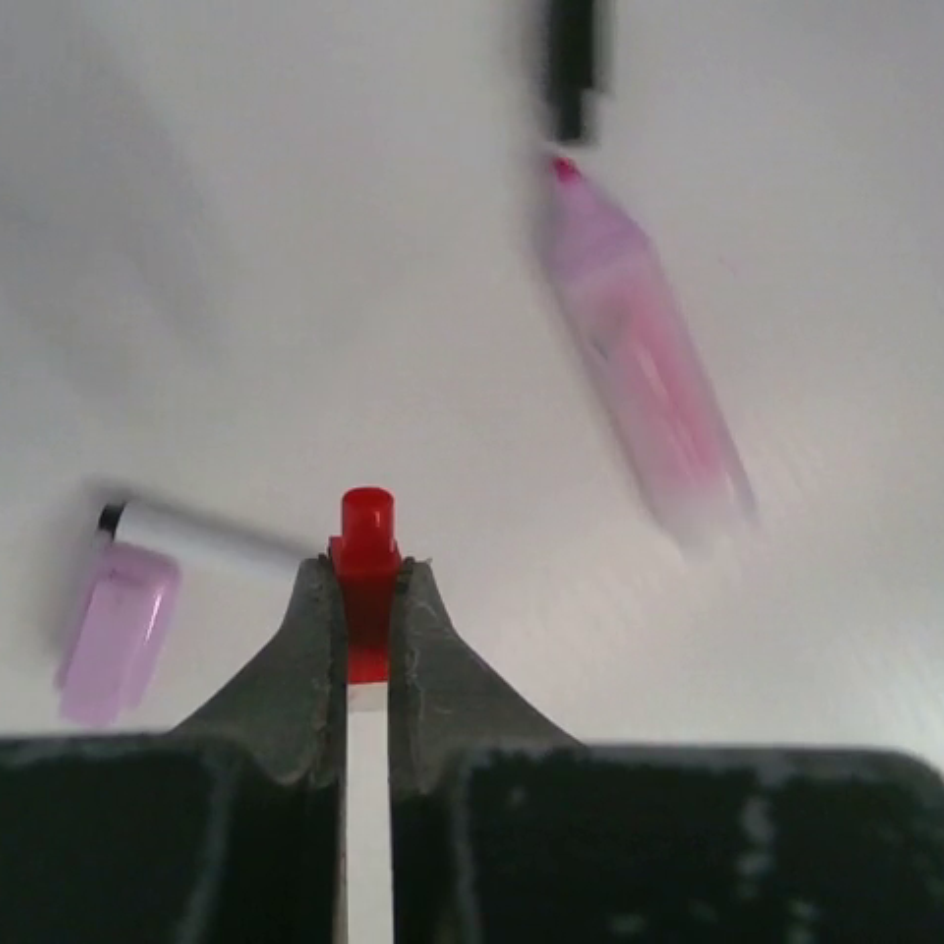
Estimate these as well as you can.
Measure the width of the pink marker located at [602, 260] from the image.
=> I'd put it at 2.5 cm.
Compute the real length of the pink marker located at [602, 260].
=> It's 10.2 cm long.
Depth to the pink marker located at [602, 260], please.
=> 19.4 cm, roughly.
